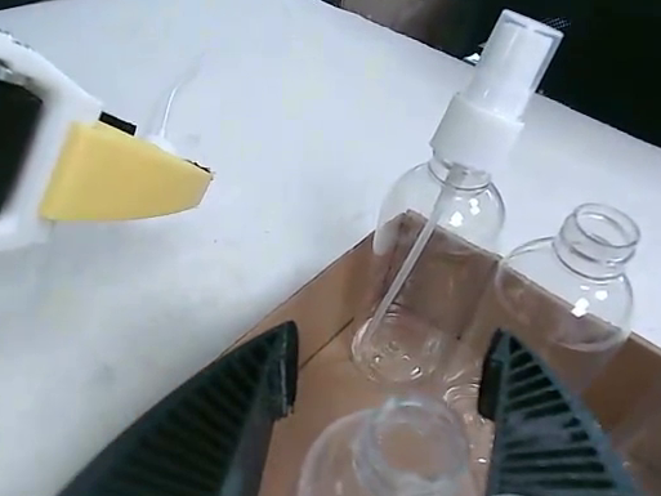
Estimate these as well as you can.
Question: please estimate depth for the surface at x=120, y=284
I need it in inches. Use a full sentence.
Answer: The depth at the surface at x=120, y=284 is 11.7in.

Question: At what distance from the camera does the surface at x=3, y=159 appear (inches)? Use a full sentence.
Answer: From the lens, the surface at x=3, y=159 is about 5.2in away.

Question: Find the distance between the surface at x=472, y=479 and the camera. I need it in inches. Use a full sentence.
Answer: The picture puts the surface at x=472, y=479 at a depth of 9.2in.

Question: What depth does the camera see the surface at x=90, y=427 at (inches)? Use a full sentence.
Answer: In camera coordinates, the surface at x=90, y=427 has a depth of 9.4in.

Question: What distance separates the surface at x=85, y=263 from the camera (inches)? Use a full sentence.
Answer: The surface at x=85, y=263 lies at roughly 12.0in from the camera.

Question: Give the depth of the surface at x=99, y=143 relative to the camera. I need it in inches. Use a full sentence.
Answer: From where the picture was taken, the surface at x=99, y=143 is about 5.6in away.

